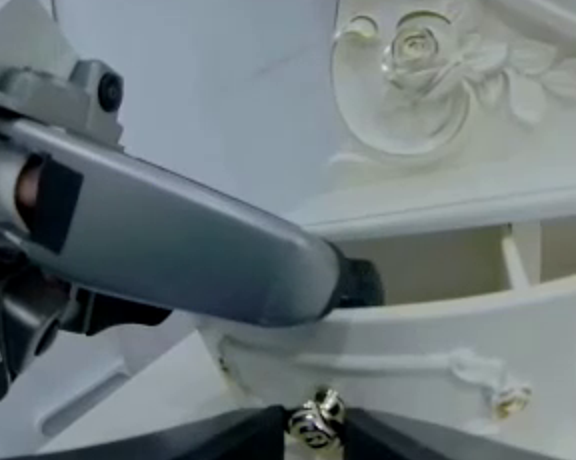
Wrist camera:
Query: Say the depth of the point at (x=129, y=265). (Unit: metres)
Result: 0.064
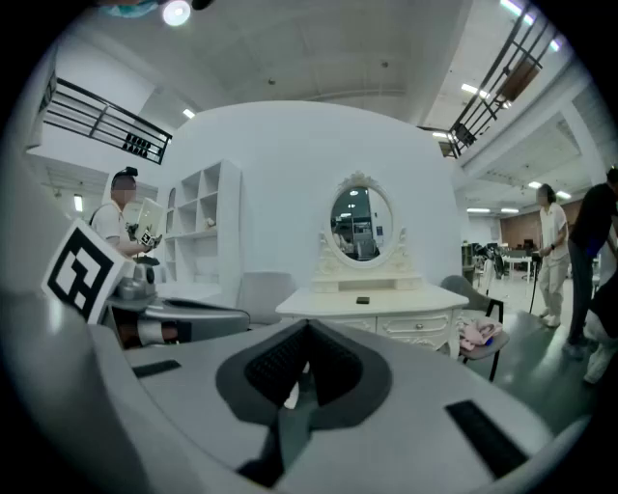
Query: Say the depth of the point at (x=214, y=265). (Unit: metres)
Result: 1.327
